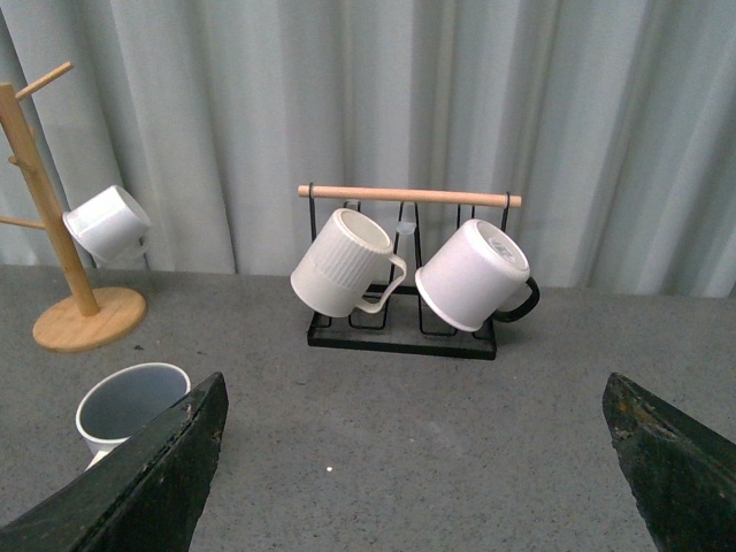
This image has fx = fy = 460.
the cup @ (351, 250) forward distance from tips along the gripper's axis = 0.345 m
L/R of the cup @ (351, 250) w.r.t. gripper = Left
